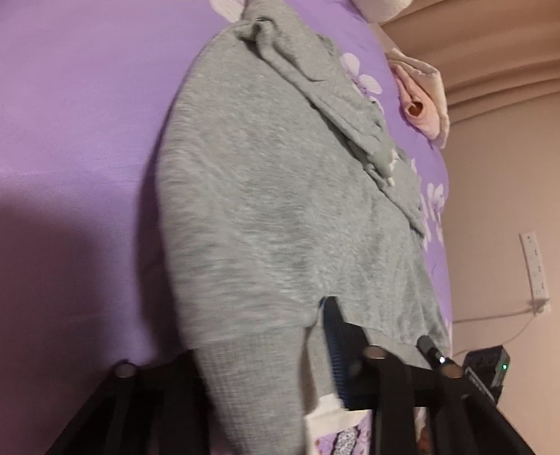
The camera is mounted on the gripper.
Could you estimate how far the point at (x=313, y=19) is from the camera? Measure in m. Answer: Roughly 0.355 metres.
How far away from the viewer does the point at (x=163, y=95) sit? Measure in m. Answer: Roughly 0.103 metres.
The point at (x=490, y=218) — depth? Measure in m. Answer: Roughly 0.989 metres.
